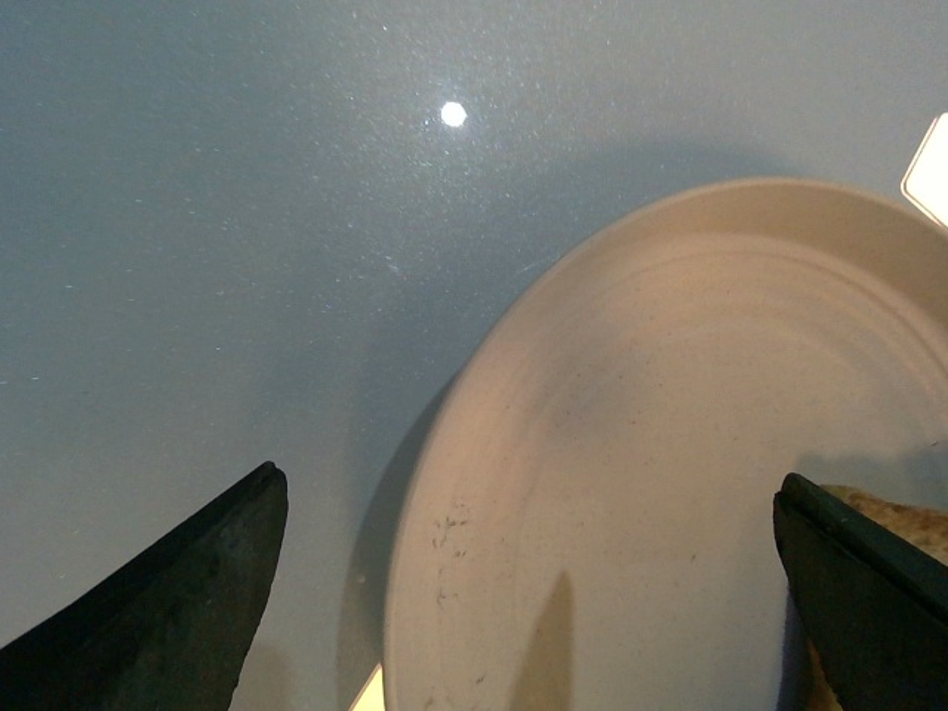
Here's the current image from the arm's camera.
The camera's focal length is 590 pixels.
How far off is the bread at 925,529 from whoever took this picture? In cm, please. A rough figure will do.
16

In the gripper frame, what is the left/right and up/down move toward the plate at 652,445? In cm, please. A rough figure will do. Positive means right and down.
+4, +3

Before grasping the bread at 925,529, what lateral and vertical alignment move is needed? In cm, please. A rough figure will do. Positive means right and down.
+11, +5

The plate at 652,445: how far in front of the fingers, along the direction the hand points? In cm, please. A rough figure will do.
5

